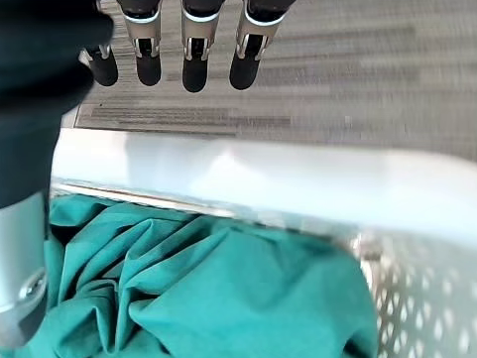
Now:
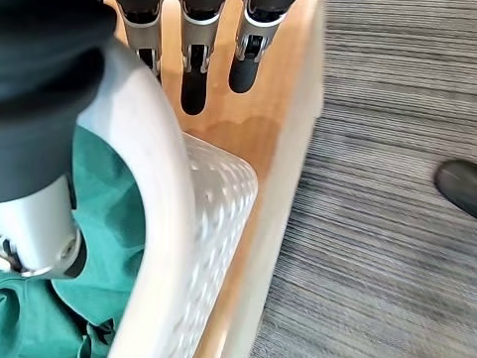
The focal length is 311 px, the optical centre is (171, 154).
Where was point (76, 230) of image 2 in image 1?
on the gripper
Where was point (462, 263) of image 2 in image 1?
out of view
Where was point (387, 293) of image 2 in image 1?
out of view
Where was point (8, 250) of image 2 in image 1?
on the gripper
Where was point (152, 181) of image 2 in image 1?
moved
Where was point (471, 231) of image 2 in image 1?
out of view
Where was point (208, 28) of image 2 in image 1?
on the gripper
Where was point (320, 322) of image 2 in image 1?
out of view
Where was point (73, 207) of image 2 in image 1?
on the gripper
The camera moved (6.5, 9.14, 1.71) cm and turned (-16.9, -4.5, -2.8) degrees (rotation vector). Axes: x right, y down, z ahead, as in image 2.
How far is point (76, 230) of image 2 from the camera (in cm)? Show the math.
Match in image 1: it moves with the camera, so can't triangulate
Estimated depth ≈ 7.7 cm
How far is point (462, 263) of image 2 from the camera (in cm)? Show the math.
Match in image 1: out of view, so can't triangulate
Estimated depth ≈ 43.2 cm
